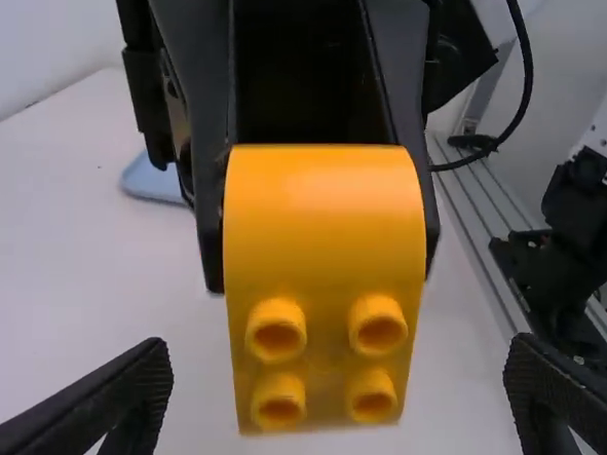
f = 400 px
Pointing the fingers straight at the held block at pixel x=324, y=220 calls for a shift of 0.1 inches to the left and 1.7 inches up.
The z-distance from the camera to the held block at pixel x=324, y=220 is 2.5 inches.
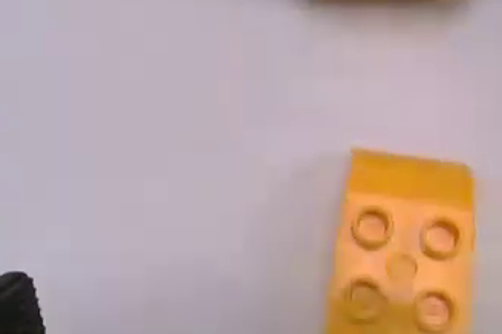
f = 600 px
The z-distance from the camera to the yellow brick is 5.1 inches.
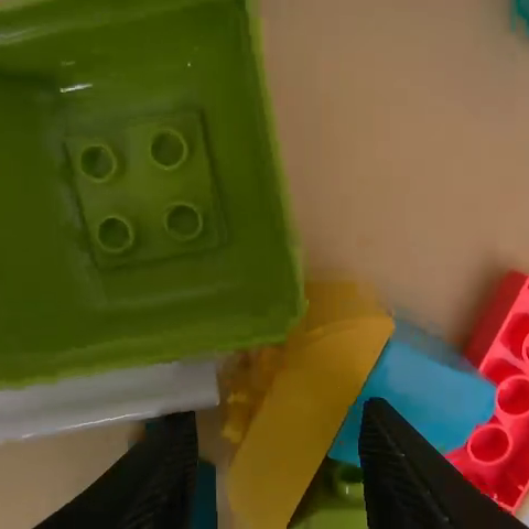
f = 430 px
The z-distance from the camera to the light blue block at pixel x=422, y=385 is 3.9 inches.
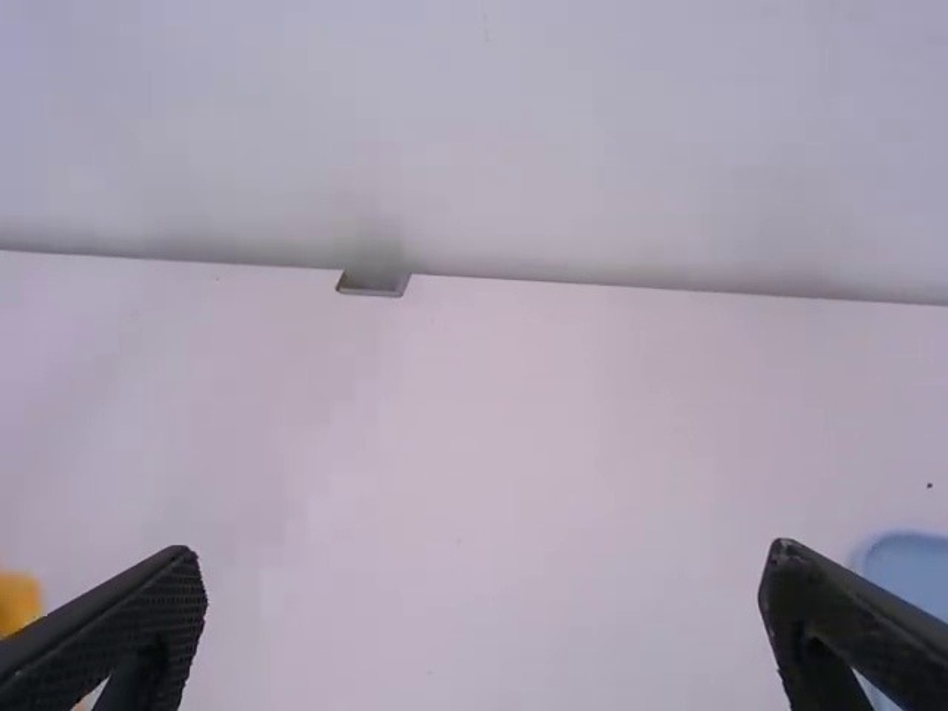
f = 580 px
The z-distance from the camera to the blue tray at pixel x=917, y=575 is 12.5 inches.
